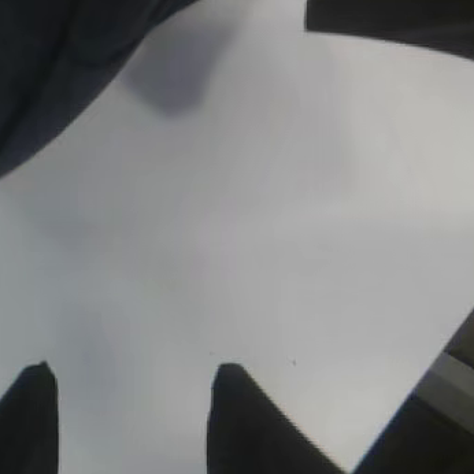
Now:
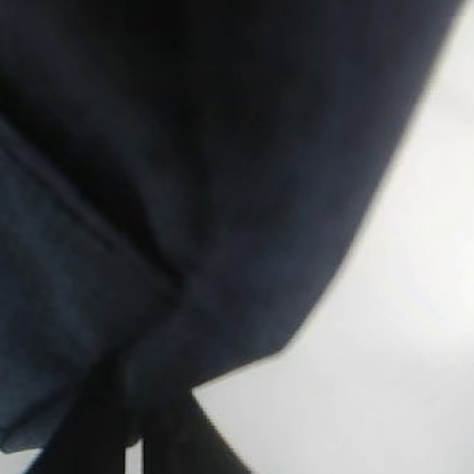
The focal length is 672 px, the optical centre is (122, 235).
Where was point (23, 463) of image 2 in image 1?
[23, 200]
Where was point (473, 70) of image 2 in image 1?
out of view
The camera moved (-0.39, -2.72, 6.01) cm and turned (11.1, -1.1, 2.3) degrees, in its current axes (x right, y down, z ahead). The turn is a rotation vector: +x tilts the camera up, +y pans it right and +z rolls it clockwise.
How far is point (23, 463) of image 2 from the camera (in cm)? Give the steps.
Same point in image 1: (23, 200)
Lens distortion: small
With the camera's turn undone = (23, 200) rotated by (-11.1, 1.1, -2.3) degrees = (37, 335)
Disparity in y = 335 - 463 = -128 px
Pixels from centre = 335 - 235 = 100 px
Depth = (focal length * move down - pixels from centre * move ahead) / disparity = (672 * (-2.72) - 100 * 6.01) / (-128) = (-1827.84 - 601) / (-128) = -2428.84 / (-128) = 19.0 cm
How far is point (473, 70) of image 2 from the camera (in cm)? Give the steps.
Same point in image 1: out of view, so can't triangulate
Estimated depth: about 23.9 cm
